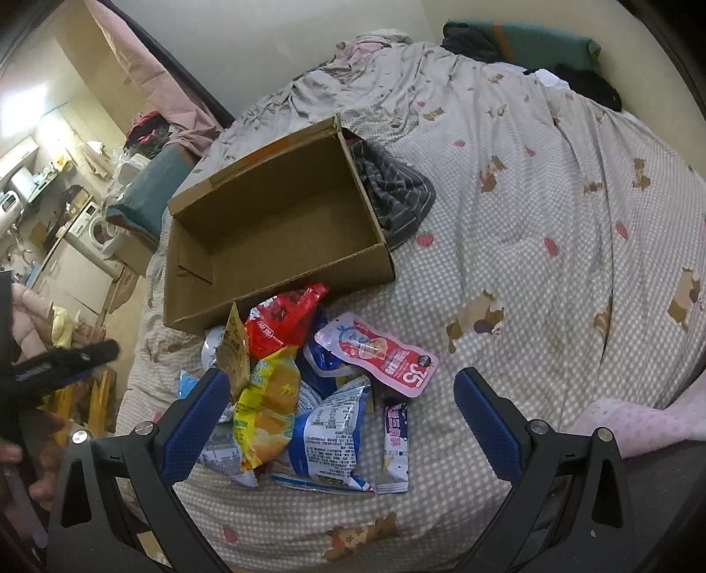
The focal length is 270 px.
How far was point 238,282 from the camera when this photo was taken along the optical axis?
393 mm

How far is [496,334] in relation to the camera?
221 mm

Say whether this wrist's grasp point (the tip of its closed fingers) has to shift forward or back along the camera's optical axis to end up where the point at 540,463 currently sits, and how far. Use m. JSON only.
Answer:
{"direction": "back", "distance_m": 0.084}

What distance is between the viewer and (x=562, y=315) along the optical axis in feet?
0.615

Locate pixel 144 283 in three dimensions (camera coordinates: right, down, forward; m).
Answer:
(-1.552, -0.077, 1.730)

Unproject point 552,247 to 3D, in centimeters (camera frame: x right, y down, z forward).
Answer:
(22.7, -4.9, 22.7)

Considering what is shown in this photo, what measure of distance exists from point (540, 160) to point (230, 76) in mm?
1671

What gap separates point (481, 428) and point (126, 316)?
7.534 ft

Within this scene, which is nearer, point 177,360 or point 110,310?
point 177,360

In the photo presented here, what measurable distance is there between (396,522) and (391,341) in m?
0.169

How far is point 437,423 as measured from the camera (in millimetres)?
199

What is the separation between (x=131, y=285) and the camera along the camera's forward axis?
1.841 m

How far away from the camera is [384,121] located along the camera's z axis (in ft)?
1.777

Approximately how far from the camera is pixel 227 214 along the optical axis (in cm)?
38.5

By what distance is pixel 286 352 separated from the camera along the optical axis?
206 millimetres

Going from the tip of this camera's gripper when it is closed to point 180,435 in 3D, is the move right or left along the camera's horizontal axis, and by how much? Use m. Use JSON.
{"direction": "left", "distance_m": 0.050}

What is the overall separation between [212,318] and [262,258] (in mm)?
136

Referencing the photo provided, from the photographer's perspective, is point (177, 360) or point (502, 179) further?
point (177, 360)

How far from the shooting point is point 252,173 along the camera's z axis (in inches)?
13.04

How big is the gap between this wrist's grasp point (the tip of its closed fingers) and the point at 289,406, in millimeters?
98

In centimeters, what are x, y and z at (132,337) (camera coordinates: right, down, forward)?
(-141.0, 29.9, 141.2)

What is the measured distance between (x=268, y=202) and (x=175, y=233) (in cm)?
15.3

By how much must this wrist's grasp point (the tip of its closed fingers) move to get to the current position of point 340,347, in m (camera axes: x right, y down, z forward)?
(-0.002, 0.014, 0.118)

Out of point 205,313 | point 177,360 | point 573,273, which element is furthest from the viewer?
point 177,360

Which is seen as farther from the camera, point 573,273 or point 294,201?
point 294,201

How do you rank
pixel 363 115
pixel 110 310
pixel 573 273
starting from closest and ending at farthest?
1. pixel 573 273
2. pixel 363 115
3. pixel 110 310

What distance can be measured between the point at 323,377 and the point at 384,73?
3.727 feet
